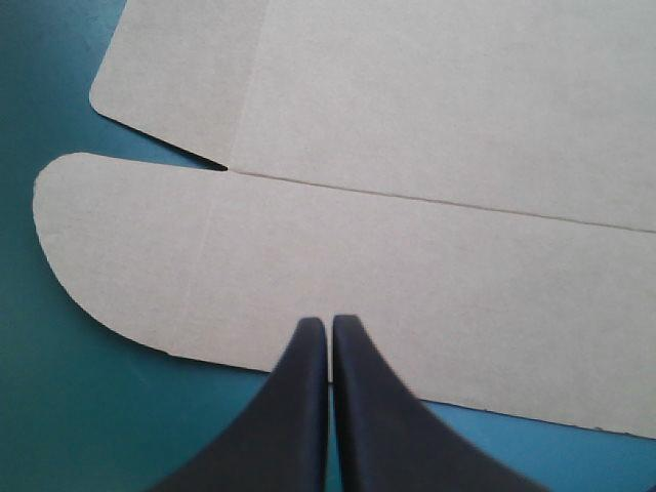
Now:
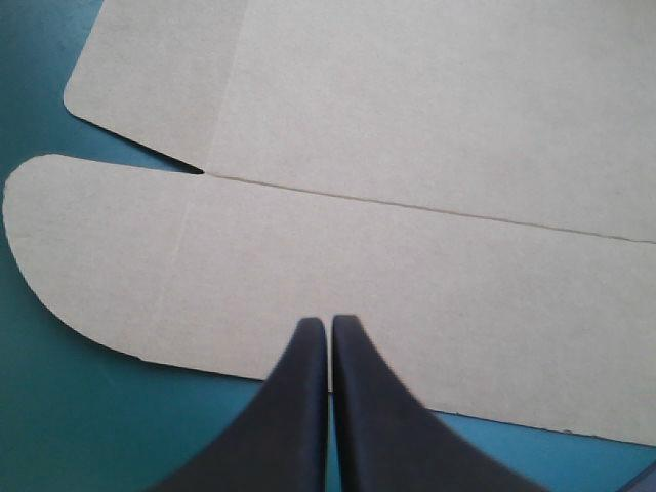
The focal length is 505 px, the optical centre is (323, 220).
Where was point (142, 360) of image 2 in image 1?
[170, 354]
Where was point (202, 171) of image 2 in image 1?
[226, 168]
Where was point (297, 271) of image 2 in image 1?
[321, 266]
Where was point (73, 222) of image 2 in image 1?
[101, 219]
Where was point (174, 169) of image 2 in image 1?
[199, 166]
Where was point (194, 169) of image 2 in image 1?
[218, 166]
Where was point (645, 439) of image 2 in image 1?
out of view
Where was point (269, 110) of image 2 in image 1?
[291, 106]
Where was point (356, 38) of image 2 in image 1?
[378, 32]
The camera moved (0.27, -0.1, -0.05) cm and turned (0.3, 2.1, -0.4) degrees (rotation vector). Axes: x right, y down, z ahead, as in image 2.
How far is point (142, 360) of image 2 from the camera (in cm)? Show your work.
Match in image 1: (170, 354)
Lens distortion: small
Corrected for the turn = (170, 354) rotated by (-0.3, -2.1, 0.4) degrees = (148, 357)
Parallax in x = 148 - 142 = 6 px, too small to triangulate
Depth: about 22.7 cm
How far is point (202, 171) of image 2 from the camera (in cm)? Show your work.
Match in image 1: (226, 168)
Lens distortion: small
Corrected for the turn = (226, 168) rotated by (-0.3, -2.1, 0.4) degrees = (207, 170)
Parallax in x = 207 - 202 = 5 px, too small to triangulate
Depth: about 27.3 cm
